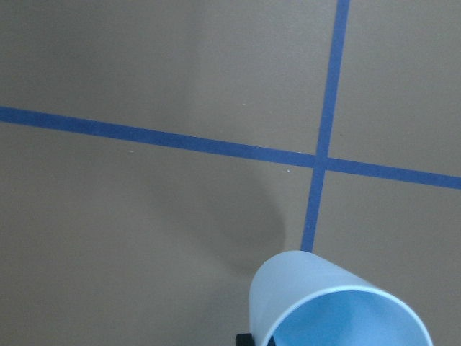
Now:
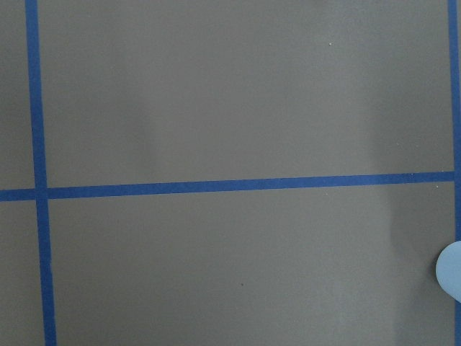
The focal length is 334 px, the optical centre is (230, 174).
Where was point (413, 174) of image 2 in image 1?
[257, 149]
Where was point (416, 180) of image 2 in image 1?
[261, 157]
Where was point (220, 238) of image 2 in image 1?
out of view
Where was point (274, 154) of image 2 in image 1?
[62, 82]
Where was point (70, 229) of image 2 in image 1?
out of view
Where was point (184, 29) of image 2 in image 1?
out of view
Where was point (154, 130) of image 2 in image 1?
out of view
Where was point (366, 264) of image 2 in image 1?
[174, 255]
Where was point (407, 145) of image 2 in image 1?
[256, 108]
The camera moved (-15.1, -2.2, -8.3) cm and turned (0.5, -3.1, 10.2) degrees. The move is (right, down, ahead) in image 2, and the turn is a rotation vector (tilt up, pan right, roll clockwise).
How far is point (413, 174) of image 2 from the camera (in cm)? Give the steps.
In image 1: (257, 149)
Lens distortion: small
With the camera's turn undone = (257, 149) rotated by (-0.5, 3.1, -10.2) degrees = (271, 146)
Disparity in x = 271 - 413 = -142 px
Pixels from centre = 271 - 230 = 41 px
Depth = (focal length * move right - pixels from centre * move ahead) / disparity = (334 * (-15.1) - 41 * (-8.3)) / (-142) = (-5043.4 - (-340.3)) / (-142) = -4703.1 / (-142) = 33.1 cm
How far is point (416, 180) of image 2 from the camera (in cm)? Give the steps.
In image 1: (261, 157)
Lens distortion: small
With the camera's turn undone = (261, 157) rotated by (-0.5, 3.1, -10.2) degrees = (276, 153)
Disparity in x = 276 - 416 = -140 px
Pixels from centre = 276 - 230 = 46 px
Depth = (focal length * move right - pixels from centre * move ahead) / disparity = (334 * (-15.1) - 46 * (-8.3)) / (-140) = (-5043.4 - (-381.8)) / (-140) = -4661.6 / (-140) = 33.3 cm
